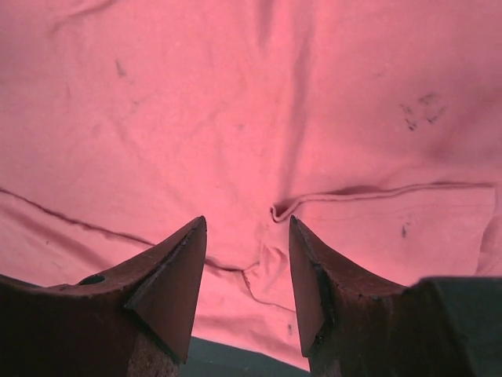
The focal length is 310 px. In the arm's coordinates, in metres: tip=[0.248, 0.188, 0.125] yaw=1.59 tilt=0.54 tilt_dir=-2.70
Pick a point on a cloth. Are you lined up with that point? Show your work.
Cloth: at (347, 115)
Where the gripper would land: (285, 157)
Offset right in the image ≈ 0.046 m
Offset up in the image ≈ 0.035 m
Image right, in the arm's axes = (cos(yaw), sin(yaw)) = (cos(1.59), sin(1.59)) = (-0.019, 1.000)
Image up, in the arm's axes = (-sin(yaw), cos(yaw)) = (-1.000, -0.019)
Move = offset right · image right + offset up · image up = 0.046 · (-0.019, 1.000) + 0.035 · (-1.000, -0.019) = (-0.036, 0.045) m
Target = tip + move = (0.248, 0.188) + (-0.036, 0.045) = (0.212, 0.233) m
Distance to move = √((-0.036)² + 0.045²) = 0.058 m
Lined up (within 0.02 m)? 0.058 ≥ 0.02, so no
